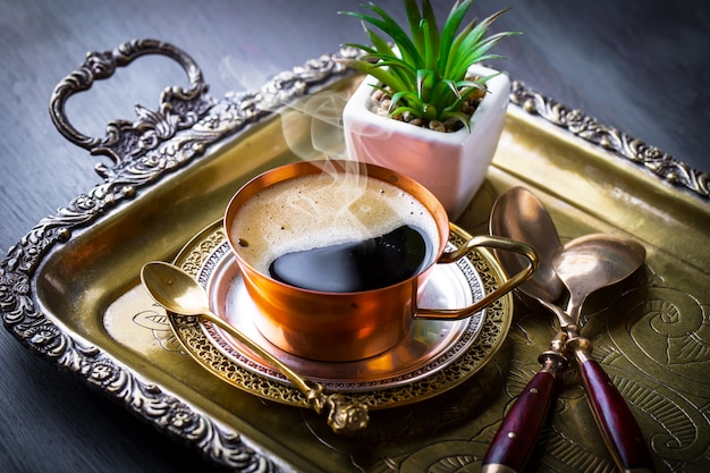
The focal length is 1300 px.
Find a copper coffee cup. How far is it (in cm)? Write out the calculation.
Pixel: (364, 307)
Edges: (248, 289), (534, 269)
Apparent size = sqrt((534 - 248)**2 + (289 - 269)**2) = 287 px
Actual size ~ 11.1 cm
Distance = focal length * actual size / apparent size = 1300 * 11.1 / 287 = 50.3 cm
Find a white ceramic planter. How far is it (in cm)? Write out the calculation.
Pixel: (430, 146)
Edges: (345, 137), (495, 148)
Apparent size = sqrt((495 - 345)**2 + (148 - 137)**2) = 150 px
Actual size ~ 6.7 cm
Distance = focal length * actual size / apparent size = 1300 * 6.7 / 150 = 58.1 cm
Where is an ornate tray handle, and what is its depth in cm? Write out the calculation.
Pixel: (149, 120)
Edges: (55, 123), (208, 86)
Apparent size = sqrt((208 - 55)**2 + (123 - 86)**2) = 157 px
Actual size ~ 7.5 cm
Distance = focal length * actual size / apparent size = 1300 * 7.5 / 157 = 62.1 cm
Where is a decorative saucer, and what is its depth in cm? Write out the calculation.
Pixel: (353, 379)
Edges: (172, 324), (503, 338)
Apparent size = sqrt((503 - 172)**2 + (338 - 324)**2) = 331 px
Actual size ~ 13.1 cm
Distance = focal length * actual size / apparent size = 1300 * 13.1 / 331 = 51.5 cm
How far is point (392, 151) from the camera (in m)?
0.581
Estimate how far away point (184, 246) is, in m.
0.560
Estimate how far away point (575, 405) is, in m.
0.507
